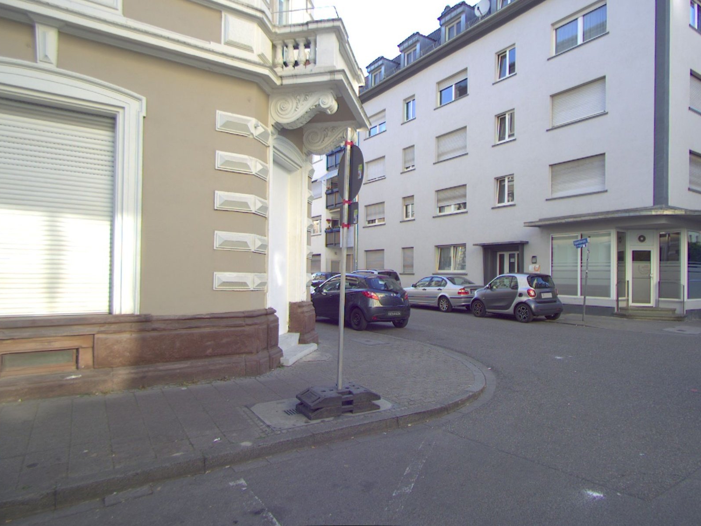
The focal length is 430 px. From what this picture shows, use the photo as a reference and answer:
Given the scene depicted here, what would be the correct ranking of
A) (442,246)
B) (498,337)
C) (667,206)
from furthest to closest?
(442,246) > (667,206) > (498,337)

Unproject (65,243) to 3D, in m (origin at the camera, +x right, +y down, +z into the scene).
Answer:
(-3.49, -0.23, 5.33)

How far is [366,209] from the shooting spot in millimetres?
27890

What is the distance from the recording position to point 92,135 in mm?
5455

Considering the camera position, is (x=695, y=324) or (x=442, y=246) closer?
(x=695, y=324)

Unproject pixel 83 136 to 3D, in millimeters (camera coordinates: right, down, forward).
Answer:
(-3336, -1528, 5447)

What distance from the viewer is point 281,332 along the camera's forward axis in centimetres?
799

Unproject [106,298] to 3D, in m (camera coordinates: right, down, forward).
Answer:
(-3.10, 0.44, 5.52)

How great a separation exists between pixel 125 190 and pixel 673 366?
28.1 ft

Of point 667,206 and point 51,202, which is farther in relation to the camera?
point 667,206

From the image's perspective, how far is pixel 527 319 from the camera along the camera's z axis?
13360mm

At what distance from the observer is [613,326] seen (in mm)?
12180

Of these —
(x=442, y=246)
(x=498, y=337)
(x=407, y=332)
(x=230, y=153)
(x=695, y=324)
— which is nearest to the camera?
(x=230, y=153)

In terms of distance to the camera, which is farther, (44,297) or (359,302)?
(359,302)

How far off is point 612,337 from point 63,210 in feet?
34.9

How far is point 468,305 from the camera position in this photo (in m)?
15.6

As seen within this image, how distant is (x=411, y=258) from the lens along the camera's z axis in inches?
942

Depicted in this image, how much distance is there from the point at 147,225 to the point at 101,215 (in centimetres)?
57

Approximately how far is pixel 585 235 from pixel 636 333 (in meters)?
6.18

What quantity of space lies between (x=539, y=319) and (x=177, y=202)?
11704mm

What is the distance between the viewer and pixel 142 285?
552 centimetres

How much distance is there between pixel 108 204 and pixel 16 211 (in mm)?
940

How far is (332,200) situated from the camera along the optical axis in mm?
31028
